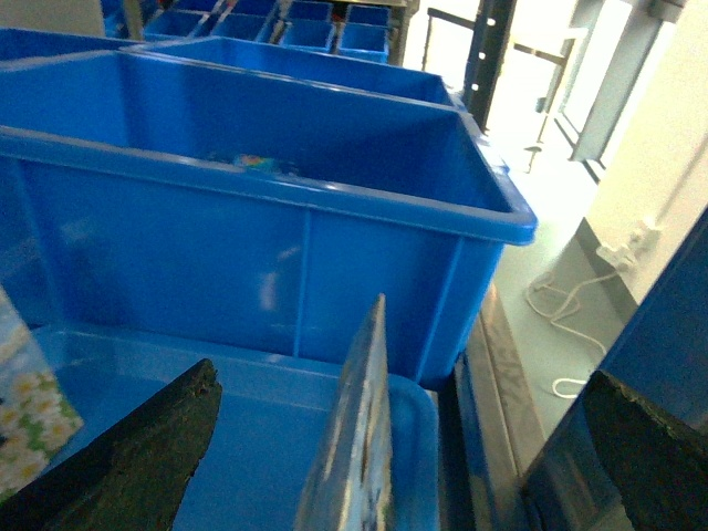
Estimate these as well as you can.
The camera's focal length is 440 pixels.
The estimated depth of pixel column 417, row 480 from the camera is 11 inches.
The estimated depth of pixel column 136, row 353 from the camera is 14 inches.
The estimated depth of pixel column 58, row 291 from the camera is 13 inches.
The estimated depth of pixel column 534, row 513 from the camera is 10 inches.
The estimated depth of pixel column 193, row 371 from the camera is 4 inches.
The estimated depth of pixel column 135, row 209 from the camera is 11 inches.
